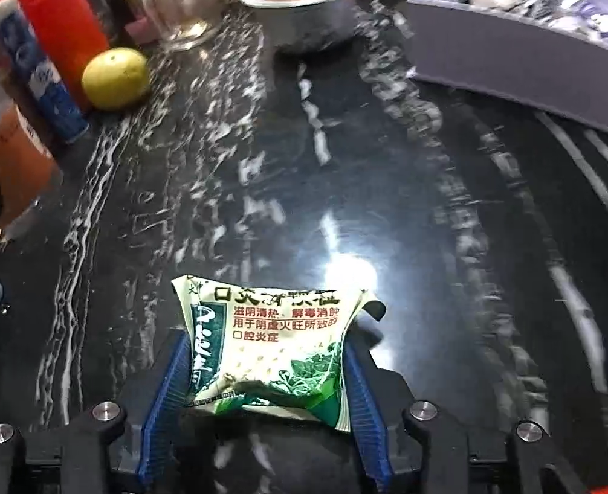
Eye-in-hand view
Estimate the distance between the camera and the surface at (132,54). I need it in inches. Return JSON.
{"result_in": 10.0}
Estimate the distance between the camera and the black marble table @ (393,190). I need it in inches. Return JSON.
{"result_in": 7.0}
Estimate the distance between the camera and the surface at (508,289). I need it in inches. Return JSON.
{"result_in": 5.4}
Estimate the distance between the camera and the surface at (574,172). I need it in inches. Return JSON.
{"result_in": 6.5}
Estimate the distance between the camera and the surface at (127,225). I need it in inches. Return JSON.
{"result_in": 7.7}
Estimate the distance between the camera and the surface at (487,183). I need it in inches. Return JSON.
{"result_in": 6.7}
